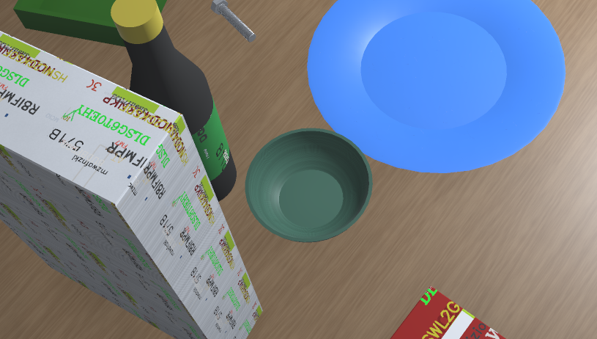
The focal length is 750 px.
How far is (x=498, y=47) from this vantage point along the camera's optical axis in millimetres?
717

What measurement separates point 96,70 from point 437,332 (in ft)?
1.40

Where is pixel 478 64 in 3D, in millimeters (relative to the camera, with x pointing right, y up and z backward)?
(171, 99, -709)

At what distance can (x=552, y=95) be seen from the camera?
67.4cm

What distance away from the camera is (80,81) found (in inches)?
14.41

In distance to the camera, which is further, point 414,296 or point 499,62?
point 499,62

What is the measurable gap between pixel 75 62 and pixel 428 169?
0.37 metres

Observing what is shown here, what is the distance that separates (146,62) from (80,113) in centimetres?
15.4

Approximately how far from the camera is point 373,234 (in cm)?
64.0

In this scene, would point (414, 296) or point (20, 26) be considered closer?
point (414, 296)

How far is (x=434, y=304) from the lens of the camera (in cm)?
55.8

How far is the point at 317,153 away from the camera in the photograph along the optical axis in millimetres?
667

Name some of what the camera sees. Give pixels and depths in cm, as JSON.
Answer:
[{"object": "bowl", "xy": [308, 185], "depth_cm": 66.3}, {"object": "bottle", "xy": [173, 84], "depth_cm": 52.7}, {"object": "bolt", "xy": [231, 18], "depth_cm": 75.2}, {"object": "plate", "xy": [436, 76], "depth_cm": 70.7}]

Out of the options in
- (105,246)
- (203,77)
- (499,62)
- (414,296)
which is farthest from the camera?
(499,62)

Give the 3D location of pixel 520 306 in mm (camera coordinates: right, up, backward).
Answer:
(179, -110, -600)

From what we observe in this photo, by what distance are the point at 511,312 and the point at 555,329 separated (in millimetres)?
35

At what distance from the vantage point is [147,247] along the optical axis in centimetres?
37.7

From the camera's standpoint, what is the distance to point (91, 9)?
786 millimetres
